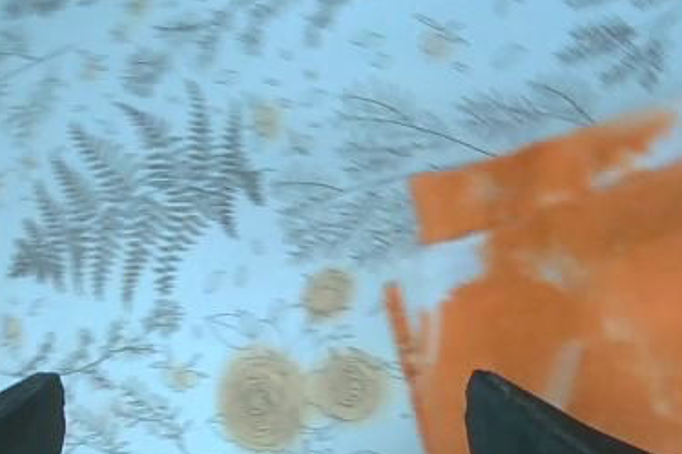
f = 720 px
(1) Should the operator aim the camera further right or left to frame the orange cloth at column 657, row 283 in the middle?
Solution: Right
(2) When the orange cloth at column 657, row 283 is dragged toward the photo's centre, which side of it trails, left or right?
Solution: Right
